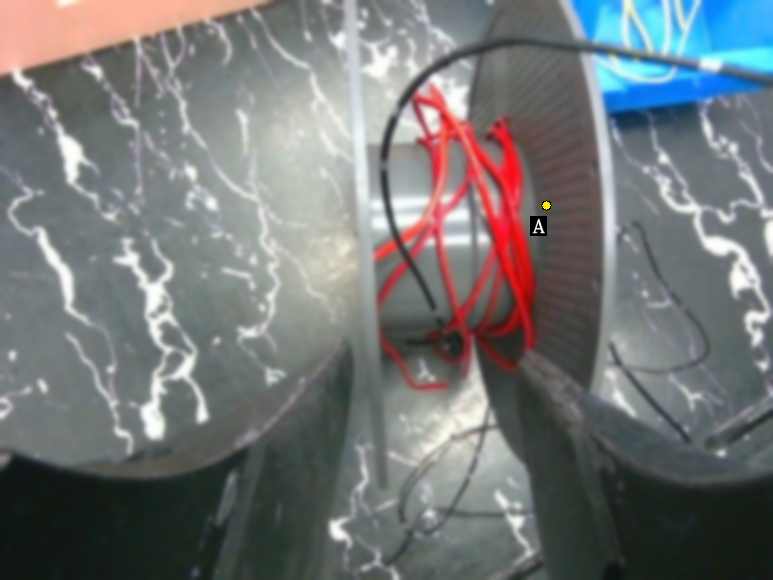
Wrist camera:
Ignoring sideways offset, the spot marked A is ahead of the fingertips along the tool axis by 5.4 cm.
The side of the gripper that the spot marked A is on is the right.
